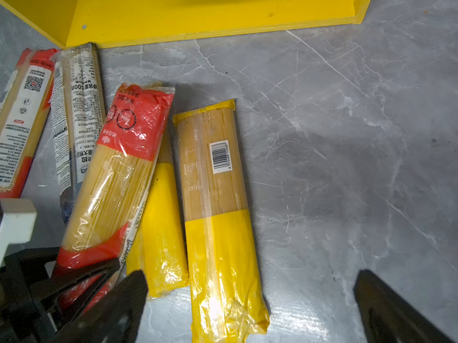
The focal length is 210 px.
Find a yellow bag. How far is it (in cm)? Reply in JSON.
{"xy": [230, 314], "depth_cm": 22.2}
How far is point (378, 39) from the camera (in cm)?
29.5
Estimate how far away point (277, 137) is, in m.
0.288
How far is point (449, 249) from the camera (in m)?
0.227
